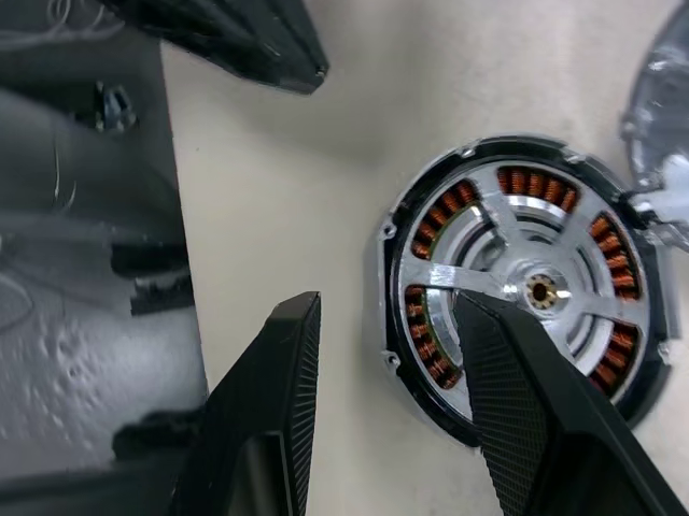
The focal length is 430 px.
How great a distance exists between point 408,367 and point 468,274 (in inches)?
1.33

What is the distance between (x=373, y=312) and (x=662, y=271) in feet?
0.30

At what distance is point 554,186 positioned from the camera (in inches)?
5.32

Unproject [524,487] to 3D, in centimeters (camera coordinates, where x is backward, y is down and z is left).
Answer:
(-6.4, 3.5, -2.8)

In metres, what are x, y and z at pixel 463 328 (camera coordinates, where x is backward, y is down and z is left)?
(-0.096, 0.016, -0.027)

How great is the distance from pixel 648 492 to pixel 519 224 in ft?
0.30

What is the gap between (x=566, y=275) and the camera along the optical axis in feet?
0.42

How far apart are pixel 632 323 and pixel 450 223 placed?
2.45 inches

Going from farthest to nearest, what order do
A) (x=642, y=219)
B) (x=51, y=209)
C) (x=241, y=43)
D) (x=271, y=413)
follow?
(x=51, y=209) > (x=642, y=219) > (x=241, y=43) > (x=271, y=413)

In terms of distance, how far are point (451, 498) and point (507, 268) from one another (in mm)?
75

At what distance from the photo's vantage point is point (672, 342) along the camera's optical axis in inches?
5.11

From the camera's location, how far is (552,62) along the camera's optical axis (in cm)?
17.2

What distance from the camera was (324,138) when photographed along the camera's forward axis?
0.496 feet

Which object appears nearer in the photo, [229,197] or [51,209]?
[229,197]

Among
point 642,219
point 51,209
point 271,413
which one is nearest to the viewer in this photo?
point 271,413

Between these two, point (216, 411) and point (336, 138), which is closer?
point (216, 411)

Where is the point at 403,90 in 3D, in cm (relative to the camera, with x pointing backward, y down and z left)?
(-15.9, -6.2, -2.3)

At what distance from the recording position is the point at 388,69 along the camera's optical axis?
159 mm

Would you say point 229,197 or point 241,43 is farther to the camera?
point 229,197

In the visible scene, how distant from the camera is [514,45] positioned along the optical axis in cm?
17.0

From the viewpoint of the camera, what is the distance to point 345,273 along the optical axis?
144mm

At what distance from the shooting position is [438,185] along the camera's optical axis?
0.434ft

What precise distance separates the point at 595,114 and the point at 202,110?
6.00 inches
